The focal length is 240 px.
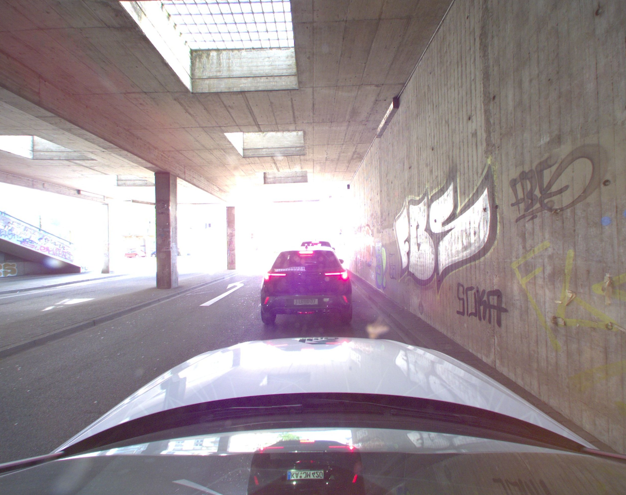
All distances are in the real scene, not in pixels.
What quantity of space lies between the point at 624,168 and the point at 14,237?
65.9 feet

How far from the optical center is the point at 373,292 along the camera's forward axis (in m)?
7.42

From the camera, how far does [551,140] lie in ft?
6.79

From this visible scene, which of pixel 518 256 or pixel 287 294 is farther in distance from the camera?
pixel 287 294

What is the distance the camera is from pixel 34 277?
13.6 meters

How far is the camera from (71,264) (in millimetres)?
15224

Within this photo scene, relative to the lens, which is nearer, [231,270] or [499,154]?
[499,154]

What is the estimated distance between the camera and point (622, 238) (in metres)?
1.61

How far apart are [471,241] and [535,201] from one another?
3.27ft

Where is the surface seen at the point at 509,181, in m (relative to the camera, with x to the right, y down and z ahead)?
(2.04, -0.68, 2.49)

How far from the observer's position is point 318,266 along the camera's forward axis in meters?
4.55

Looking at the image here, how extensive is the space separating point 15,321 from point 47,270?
15.2 meters

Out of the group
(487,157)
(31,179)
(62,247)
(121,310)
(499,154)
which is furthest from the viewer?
(62,247)

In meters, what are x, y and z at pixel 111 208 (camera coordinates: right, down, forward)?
(-13.16, -2.53, 16.00)

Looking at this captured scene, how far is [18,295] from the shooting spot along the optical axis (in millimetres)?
9069

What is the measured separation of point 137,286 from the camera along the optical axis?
389 inches

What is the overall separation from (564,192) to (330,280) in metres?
3.26

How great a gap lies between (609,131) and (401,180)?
3987 mm

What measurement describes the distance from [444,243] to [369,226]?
5121 millimetres

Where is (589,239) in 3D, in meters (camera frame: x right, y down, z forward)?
(2.06, -0.06, 1.79)

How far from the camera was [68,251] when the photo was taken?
1496 cm

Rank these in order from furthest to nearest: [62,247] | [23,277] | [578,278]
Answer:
[62,247] → [23,277] → [578,278]

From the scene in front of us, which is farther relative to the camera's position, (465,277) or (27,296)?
(27,296)
